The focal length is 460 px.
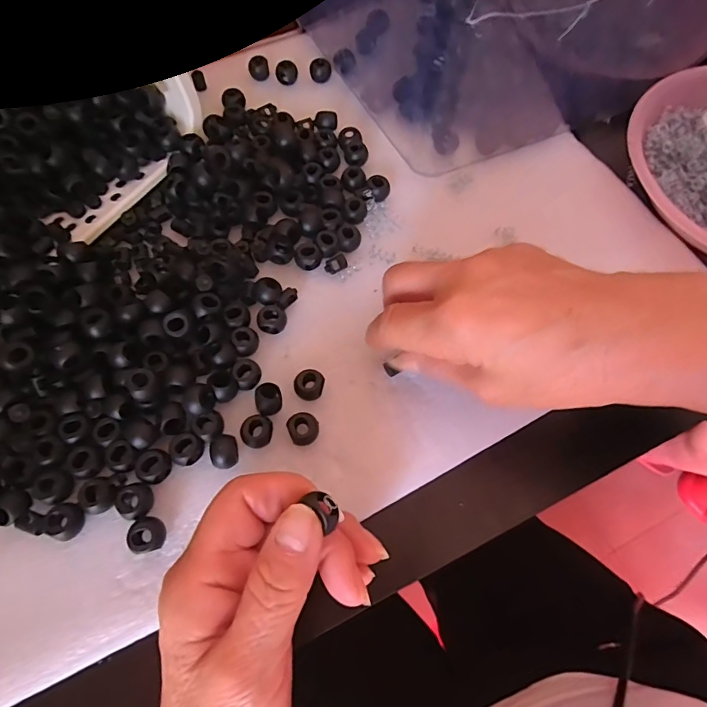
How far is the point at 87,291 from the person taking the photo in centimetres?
26.3

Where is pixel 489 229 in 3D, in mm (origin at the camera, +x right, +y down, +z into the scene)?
(93, -85, 313)

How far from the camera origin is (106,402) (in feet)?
0.816

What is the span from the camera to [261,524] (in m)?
0.189

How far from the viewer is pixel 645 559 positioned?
36.75 inches

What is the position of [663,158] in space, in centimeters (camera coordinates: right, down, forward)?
(22.3, -14.0, 33.1)

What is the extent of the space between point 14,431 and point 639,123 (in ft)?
1.441

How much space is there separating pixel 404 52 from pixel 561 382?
0.308 metres

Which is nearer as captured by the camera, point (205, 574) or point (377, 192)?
point (205, 574)

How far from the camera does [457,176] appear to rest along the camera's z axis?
0.331 meters

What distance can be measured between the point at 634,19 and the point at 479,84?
0.138 meters

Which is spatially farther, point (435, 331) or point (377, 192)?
point (377, 192)

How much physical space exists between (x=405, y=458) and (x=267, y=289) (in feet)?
0.420

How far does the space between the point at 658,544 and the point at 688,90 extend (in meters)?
0.895

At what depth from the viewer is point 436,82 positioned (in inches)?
13.61

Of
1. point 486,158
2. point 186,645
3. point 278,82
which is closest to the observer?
point 186,645

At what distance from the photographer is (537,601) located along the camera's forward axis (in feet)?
1.593

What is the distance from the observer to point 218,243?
0.956 feet

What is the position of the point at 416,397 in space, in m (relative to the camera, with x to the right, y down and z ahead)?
(0.037, 0.026, 0.268)

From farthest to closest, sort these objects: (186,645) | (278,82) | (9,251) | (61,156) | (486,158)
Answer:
(278,82) → (486,158) → (61,156) → (9,251) → (186,645)

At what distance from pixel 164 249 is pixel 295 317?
0.327 feet

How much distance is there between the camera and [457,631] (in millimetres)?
491

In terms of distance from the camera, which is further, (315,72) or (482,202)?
(315,72)
